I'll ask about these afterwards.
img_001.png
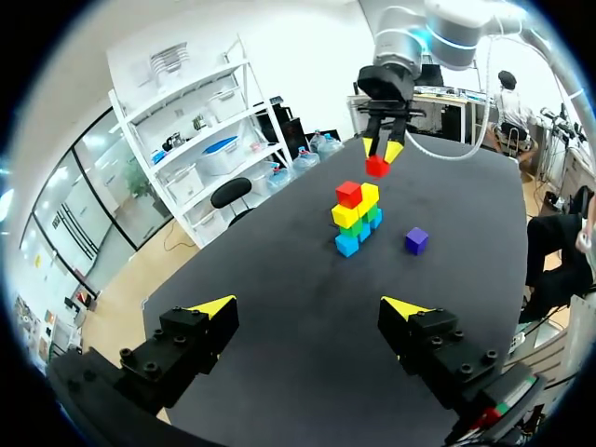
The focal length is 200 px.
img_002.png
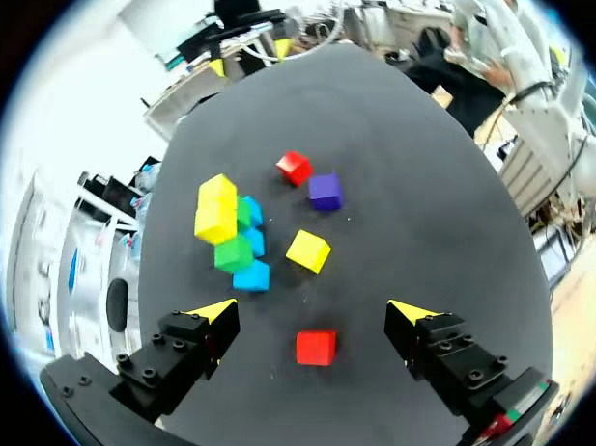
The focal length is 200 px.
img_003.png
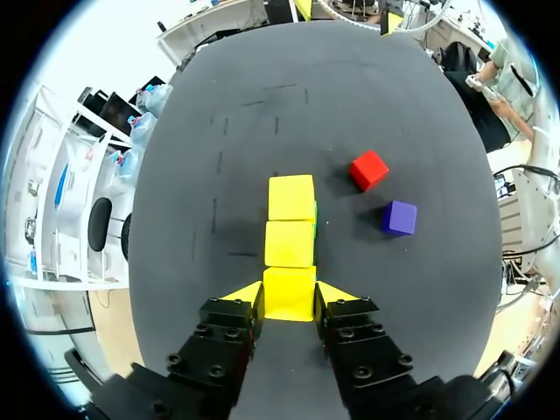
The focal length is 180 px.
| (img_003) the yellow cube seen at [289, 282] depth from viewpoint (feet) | 0.3 |
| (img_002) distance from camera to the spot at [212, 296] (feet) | 0.8 |
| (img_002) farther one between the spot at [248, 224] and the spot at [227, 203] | spot at [248, 224] |
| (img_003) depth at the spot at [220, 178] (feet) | 0.8 |
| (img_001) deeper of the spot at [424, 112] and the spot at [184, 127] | spot at [184, 127] |
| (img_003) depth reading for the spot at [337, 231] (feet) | 0.7 |
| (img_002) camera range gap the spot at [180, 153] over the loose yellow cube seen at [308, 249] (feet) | 0.9 |
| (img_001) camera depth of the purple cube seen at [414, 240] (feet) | 1.0 |
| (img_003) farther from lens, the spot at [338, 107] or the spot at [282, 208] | spot at [338, 107] |
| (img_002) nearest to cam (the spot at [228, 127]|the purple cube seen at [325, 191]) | purple cube seen at [325, 191] |
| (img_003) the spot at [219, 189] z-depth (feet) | 0.8 |
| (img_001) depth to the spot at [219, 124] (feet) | 4.2 |
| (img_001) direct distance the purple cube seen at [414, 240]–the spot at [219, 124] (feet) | 5.1 |
